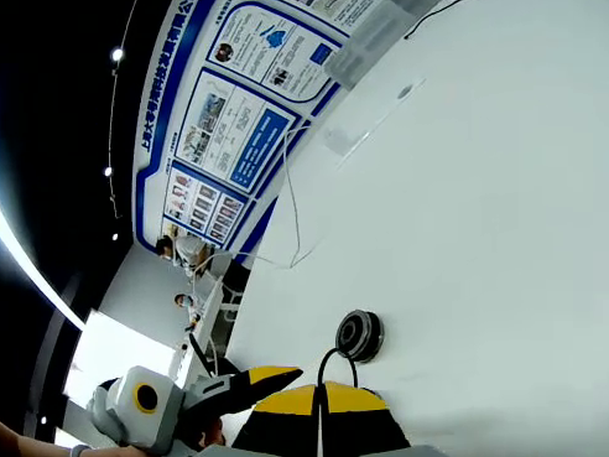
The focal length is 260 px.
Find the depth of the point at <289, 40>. 168.1 cm
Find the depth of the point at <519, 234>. 12.0 cm
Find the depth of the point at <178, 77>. 197.8 cm
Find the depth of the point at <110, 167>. 241.6 cm
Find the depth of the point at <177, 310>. 399.6 cm
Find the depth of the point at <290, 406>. 7.6 cm
